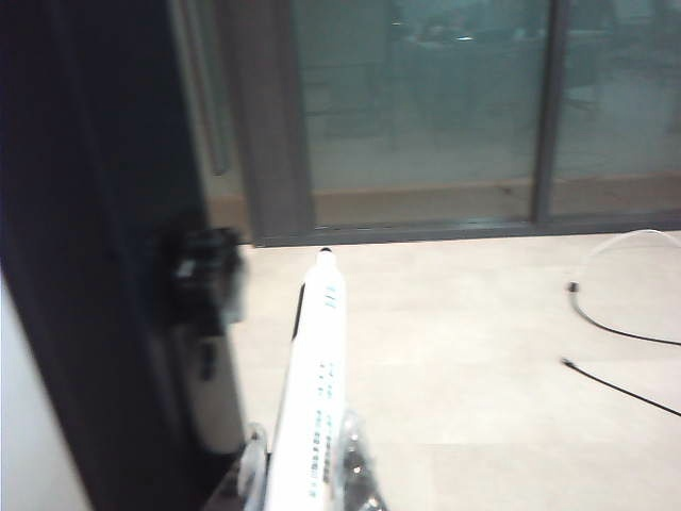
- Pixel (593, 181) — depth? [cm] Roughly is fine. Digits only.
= 216
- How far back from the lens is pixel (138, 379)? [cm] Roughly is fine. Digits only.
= 9
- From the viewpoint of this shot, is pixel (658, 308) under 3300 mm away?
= yep
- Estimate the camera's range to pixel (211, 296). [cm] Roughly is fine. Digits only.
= 9
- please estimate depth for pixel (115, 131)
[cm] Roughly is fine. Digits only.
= 8
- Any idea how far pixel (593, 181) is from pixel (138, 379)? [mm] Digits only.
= 2389
